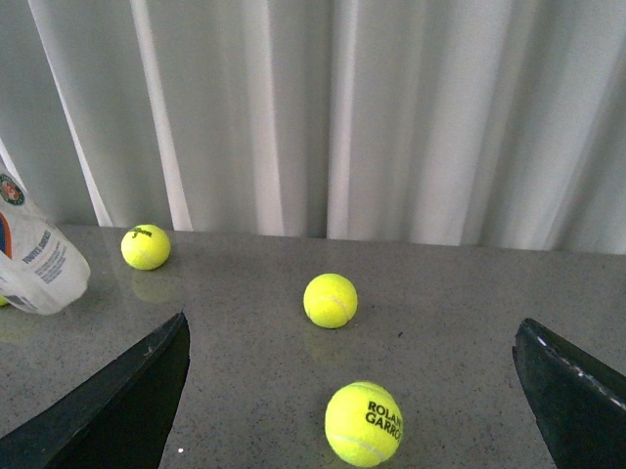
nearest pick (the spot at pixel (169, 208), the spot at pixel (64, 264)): spot at pixel (64, 264)
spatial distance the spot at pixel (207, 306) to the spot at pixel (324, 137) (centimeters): 32.1
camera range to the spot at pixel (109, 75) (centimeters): 58.9
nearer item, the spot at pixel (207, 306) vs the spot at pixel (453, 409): spot at pixel (453, 409)
